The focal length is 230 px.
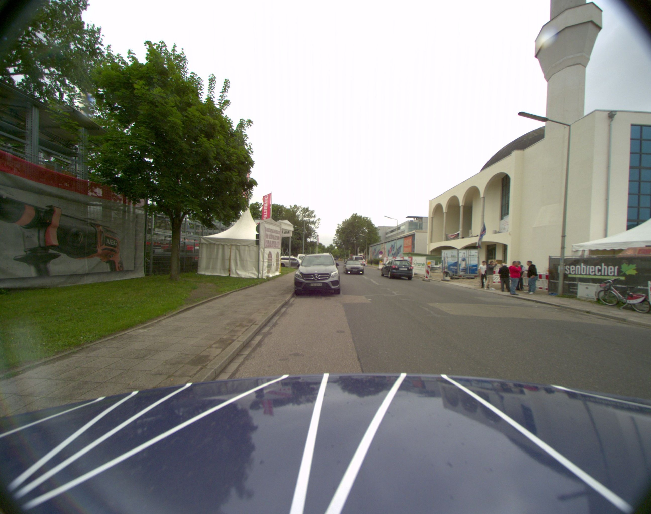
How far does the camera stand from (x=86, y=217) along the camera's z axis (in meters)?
8.35

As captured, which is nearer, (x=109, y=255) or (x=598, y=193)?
(x=109, y=255)

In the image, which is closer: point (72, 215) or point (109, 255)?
point (72, 215)

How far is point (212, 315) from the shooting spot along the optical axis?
6.15 metres

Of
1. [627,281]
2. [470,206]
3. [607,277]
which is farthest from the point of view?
[470,206]

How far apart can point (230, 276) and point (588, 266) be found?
17751 mm

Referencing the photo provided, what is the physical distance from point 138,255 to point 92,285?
2335 mm

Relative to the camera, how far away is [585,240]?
15386 millimetres

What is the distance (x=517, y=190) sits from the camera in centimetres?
2055

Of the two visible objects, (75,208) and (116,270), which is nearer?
(75,208)

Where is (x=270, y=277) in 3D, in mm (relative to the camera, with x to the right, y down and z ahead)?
(-3689, 1178, 15041)

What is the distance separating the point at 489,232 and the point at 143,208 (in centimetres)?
3161

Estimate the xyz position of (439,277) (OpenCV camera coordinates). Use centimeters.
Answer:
(1088, 173, 2208)

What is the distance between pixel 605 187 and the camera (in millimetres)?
15059

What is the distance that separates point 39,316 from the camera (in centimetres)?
499

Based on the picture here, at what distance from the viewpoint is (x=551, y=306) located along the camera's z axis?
9.45m

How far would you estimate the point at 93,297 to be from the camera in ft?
22.8

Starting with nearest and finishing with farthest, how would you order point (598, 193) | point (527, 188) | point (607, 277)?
point (607, 277) < point (598, 193) < point (527, 188)

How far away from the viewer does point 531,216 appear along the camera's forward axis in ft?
64.2

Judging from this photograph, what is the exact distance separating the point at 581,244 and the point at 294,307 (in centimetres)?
2027

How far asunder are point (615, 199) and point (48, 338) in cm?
2688

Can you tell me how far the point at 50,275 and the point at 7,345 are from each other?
5.28m

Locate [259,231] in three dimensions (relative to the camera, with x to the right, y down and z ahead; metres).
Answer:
(-4.00, -1.64, 13.53)
